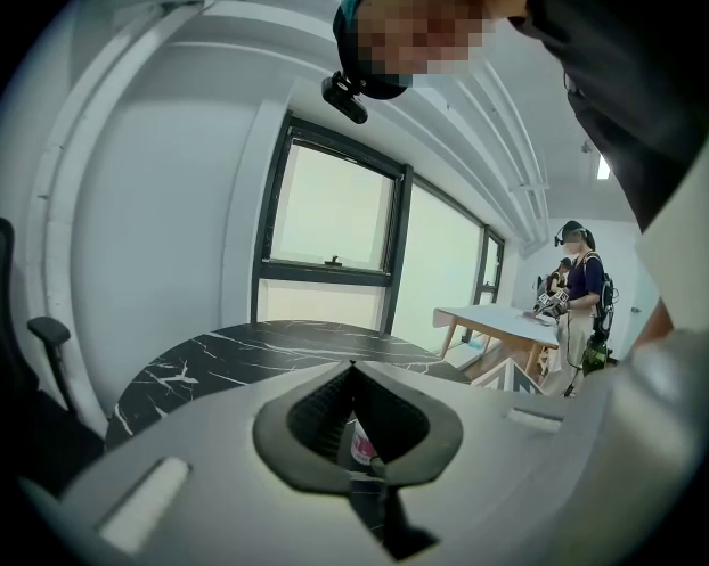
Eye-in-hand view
> Where in the image do you see a wooden table, and how far from the camera (in centimeters)?
(502, 322), 92.4 cm
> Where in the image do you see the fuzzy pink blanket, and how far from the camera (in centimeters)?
I don't see the fuzzy pink blanket anywhere in the frame.
